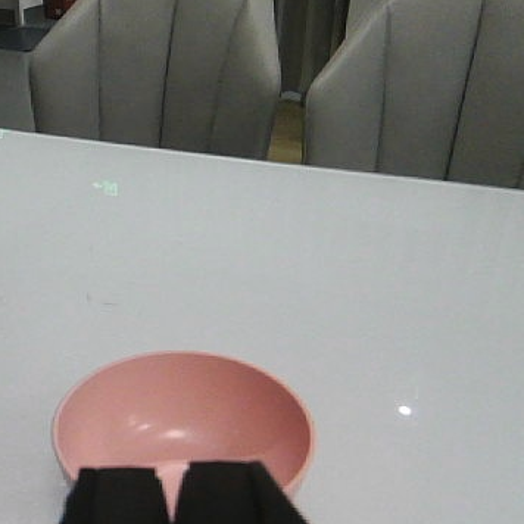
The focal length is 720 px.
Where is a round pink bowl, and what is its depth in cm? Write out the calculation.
Position in the image: (170, 411)
Edge pixels: (56, 450), (305, 410)
Span in the image = √((305 − 56)² + (450 − 410)²) = 252 px
Actual span ≈ 13.6 cm
Distance = focal length × actual span ÷ span in the image = 720 × 13.6 ÷ 252 = 38.9 cm
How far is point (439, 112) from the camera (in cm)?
120.7
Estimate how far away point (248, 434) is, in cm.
41.7
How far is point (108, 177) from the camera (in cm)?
84.6
